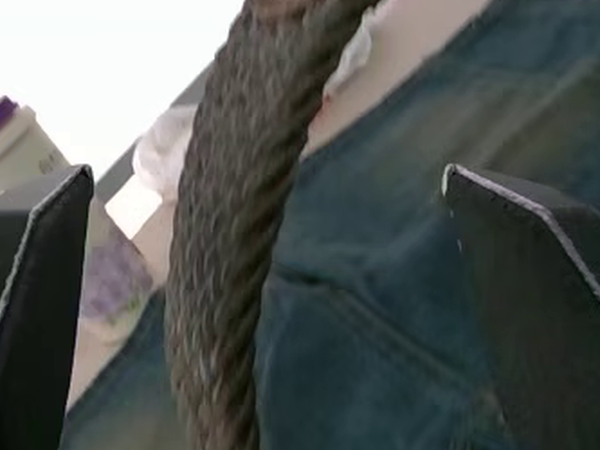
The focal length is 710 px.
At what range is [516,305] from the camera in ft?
0.29

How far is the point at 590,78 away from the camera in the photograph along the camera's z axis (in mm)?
393

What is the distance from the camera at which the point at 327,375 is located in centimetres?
33.8

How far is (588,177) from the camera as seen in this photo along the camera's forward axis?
33.9 centimetres

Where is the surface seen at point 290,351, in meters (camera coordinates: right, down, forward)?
(-0.006, 0.062, 0.359)

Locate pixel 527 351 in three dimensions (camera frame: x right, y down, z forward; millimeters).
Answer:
(25, 14, 85)

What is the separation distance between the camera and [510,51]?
19.11 inches

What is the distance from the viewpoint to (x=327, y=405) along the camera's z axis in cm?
32.7

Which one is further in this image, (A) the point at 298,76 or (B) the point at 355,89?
(B) the point at 355,89

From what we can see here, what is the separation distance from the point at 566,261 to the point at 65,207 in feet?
0.18

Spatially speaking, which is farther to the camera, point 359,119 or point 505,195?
point 359,119

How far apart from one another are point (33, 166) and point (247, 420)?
0.42 meters

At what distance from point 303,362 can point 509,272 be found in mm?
269

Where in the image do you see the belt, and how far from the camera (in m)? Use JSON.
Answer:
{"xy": [242, 236], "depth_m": 0.087}

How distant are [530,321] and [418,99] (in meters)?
0.44

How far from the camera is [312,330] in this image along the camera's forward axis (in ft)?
1.18

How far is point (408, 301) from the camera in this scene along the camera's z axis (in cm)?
34.1

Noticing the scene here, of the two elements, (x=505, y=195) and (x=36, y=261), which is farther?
(x=505, y=195)
